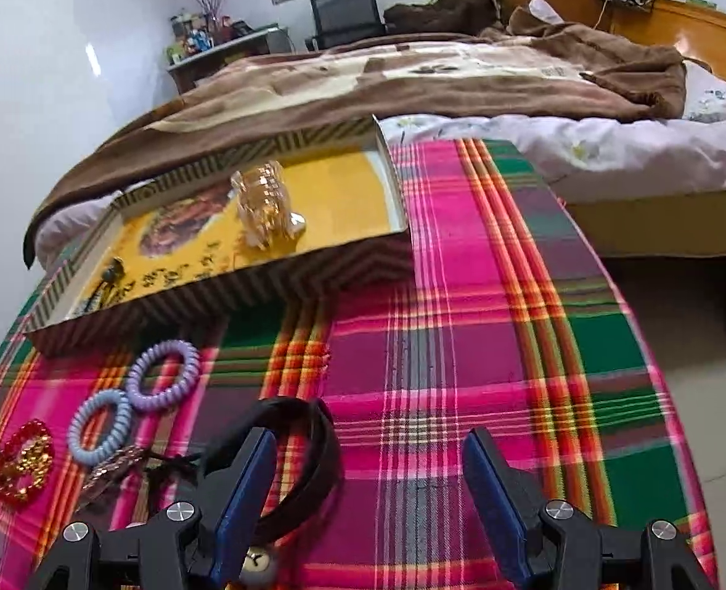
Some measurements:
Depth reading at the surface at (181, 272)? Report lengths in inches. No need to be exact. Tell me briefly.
Maybe 11 inches.
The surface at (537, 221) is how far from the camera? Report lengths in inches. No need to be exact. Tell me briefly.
The depth is 10 inches.
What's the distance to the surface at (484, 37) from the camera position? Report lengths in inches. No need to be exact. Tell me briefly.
Close to 59 inches.
